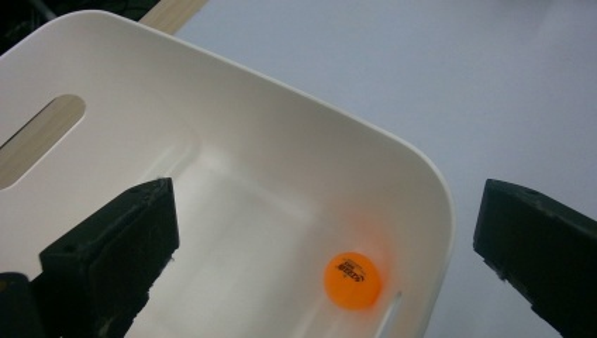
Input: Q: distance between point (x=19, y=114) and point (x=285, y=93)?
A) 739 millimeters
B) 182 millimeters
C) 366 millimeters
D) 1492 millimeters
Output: B) 182 millimeters
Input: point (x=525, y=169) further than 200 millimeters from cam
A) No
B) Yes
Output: B) Yes
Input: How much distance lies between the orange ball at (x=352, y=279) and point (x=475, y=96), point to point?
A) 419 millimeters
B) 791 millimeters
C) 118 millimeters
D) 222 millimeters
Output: D) 222 millimeters
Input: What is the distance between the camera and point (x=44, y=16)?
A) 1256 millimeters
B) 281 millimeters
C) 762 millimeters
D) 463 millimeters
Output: A) 1256 millimeters
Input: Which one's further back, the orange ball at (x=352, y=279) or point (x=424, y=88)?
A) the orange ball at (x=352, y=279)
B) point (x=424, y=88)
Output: B) point (x=424, y=88)
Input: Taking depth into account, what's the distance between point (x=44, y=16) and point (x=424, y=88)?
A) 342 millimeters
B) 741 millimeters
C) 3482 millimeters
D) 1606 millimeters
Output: D) 1606 millimeters
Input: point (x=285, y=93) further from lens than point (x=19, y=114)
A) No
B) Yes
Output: A) No
